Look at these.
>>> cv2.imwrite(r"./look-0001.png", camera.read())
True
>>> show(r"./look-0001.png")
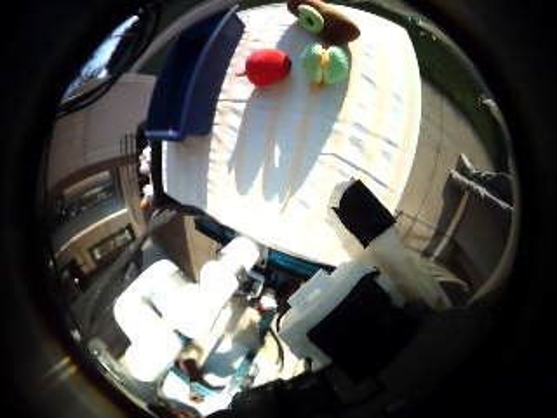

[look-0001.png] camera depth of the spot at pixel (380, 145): 19 cm
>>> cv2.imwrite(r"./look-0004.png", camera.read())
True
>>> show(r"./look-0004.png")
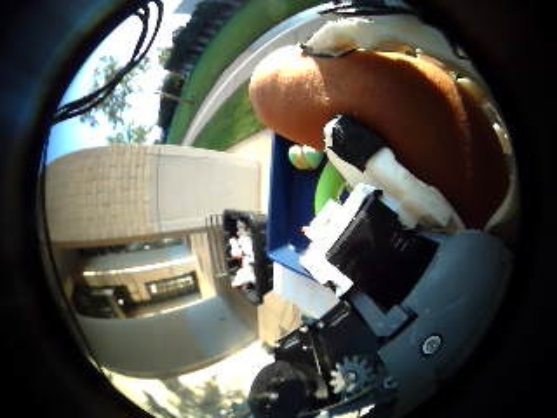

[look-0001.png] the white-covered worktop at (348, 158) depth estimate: 21 cm
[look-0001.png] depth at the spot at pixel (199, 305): 18 cm
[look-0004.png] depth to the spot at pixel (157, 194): 90 cm
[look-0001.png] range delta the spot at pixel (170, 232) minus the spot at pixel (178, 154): 185 cm
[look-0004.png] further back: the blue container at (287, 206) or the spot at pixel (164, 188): The spot at pixel (164, 188)
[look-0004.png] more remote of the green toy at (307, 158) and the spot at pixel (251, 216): The spot at pixel (251, 216)
